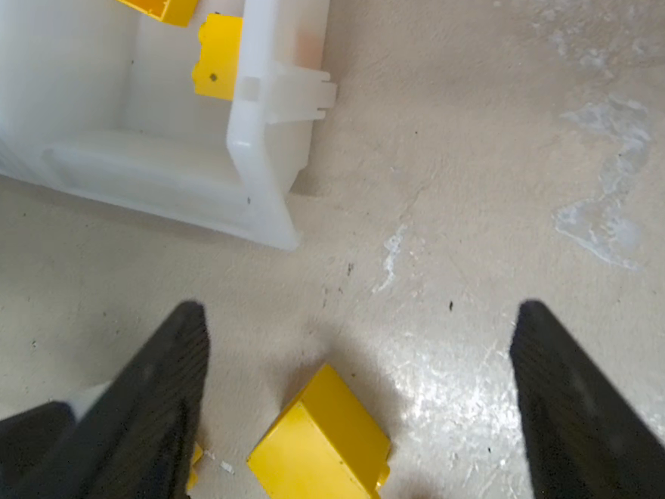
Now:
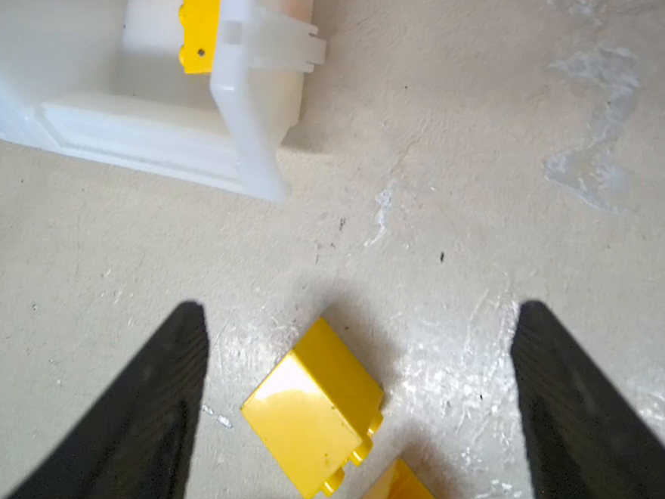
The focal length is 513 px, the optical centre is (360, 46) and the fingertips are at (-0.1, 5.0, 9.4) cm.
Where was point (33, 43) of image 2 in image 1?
[43, 83]
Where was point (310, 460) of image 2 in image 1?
out of view
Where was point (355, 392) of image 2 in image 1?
[361, 441]
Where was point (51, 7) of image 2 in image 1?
[61, 47]
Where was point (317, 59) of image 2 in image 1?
[327, 103]
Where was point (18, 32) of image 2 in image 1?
[29, 73]
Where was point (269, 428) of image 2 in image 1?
[275, 481]
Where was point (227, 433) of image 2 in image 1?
[230, 480]
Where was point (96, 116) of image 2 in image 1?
[103, 158]
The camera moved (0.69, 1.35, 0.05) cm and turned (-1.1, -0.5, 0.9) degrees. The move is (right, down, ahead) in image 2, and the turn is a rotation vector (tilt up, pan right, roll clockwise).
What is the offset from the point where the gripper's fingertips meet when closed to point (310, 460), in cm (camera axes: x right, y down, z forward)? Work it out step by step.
Same point in image 1: out of view, so can't triangulate
Depth by eye ≈ 18.4 cm
Right of the camera ≈ -1.8 cm
Down from the camera ≈ 14.0 cm
Offset = (right, down, depth) - fingertips = (-1.8, 14.0, 18.4) - (-0.1, 5.0, 9.4) = (-1.7, 9.0, 9.0) cm
Between the fingers? no
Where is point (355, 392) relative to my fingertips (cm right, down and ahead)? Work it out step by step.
Same point in image 1: (361, 441)
Lens distortion: small
Without the rotation = (361, 441) rotated by (1.1, 0.5, -0.9) degrees = (371, 425)
Parallax in y = 425 - 392 = 33 px
Pixels from centre = 425 - 46 = 379 px
Depth = (focal length × move down - pixels from centre × move ahead) / parallax = (513 × 1.35 - 379 × 0.05) / 33 = (692.55 - 18.95) / 33 = 673.6 / 33 = 20.4 cm
Right of the camera ≈ -0.2 cm
Down from the camera ≈ 12.9 cm
Offset = (right, down, depth) - fingertips = (-0.2, 12.9, 20.4) - (-0.1, 5.0, 9.4) = (-0.1, 7.9, 11.0) cm
Between the fingers? no
